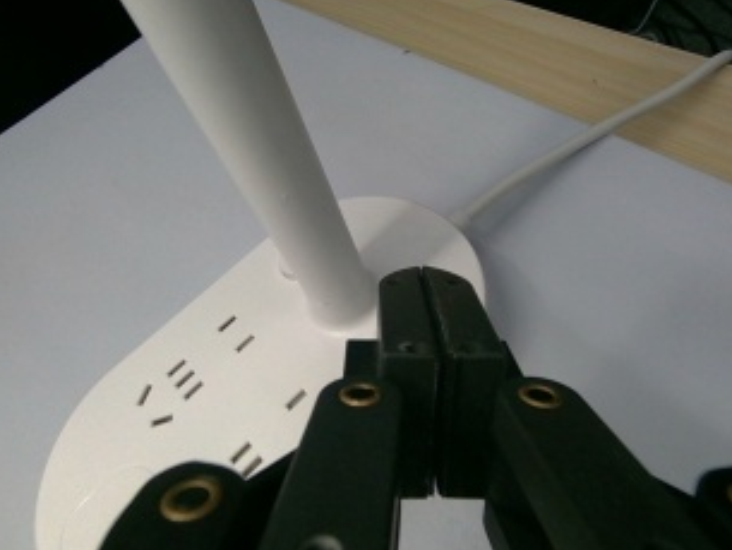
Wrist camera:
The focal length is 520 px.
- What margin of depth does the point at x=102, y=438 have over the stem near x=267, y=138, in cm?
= 6.6
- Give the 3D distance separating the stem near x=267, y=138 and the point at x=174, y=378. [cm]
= 11.1
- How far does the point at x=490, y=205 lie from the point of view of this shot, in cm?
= 23.5
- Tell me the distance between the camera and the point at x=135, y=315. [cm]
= 25.0
